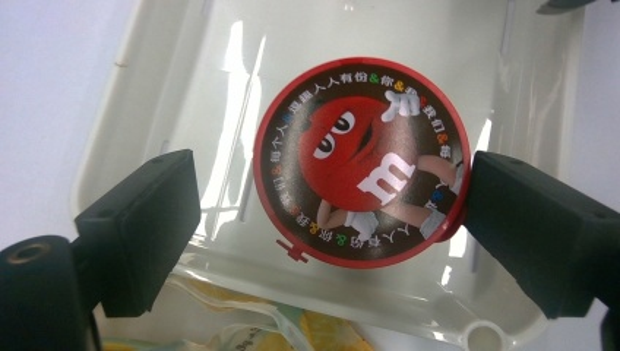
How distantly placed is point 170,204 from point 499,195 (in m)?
0.083

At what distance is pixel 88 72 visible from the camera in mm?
200

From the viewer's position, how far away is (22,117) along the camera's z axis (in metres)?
0.199

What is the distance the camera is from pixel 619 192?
15.5 centimetres

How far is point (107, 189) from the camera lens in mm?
159

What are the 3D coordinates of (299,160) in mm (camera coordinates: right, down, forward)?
(-3, -5, 95)

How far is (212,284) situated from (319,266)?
0.183 ft

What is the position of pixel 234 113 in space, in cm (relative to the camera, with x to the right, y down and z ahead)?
(-4.4, -3.6, 18.3)

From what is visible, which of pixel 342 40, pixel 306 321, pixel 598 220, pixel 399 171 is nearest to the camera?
pixel 598 220

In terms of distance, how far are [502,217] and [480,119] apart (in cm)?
10.7

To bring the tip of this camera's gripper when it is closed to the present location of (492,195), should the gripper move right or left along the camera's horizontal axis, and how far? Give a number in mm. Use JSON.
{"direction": "right", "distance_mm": 37}

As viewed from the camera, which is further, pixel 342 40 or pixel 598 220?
pixel 342 40

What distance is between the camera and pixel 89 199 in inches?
5.88

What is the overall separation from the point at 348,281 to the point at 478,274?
0.064 meters

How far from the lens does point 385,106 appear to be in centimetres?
9.5

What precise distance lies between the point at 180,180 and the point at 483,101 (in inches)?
6.24

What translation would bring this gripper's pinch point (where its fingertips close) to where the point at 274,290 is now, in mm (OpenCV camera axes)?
(-25, 45, 18)

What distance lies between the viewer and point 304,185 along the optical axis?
0.307 feet

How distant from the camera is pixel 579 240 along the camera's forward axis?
60mm

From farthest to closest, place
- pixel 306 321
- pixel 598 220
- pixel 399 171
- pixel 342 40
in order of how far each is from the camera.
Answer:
pixel 342 40 > pixel 306 321 > pixel 399 171 > pixel 598 220

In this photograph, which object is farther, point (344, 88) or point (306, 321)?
point (306, 321)

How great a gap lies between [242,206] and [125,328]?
0.272ft

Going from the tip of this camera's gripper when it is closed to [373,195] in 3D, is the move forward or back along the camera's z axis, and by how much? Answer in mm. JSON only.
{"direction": "back", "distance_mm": 21}

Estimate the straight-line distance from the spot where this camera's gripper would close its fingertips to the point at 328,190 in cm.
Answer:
2.0

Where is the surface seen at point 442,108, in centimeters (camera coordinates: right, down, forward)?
(4.0, -2.0, 9.5)

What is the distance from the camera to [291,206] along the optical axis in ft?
0.308
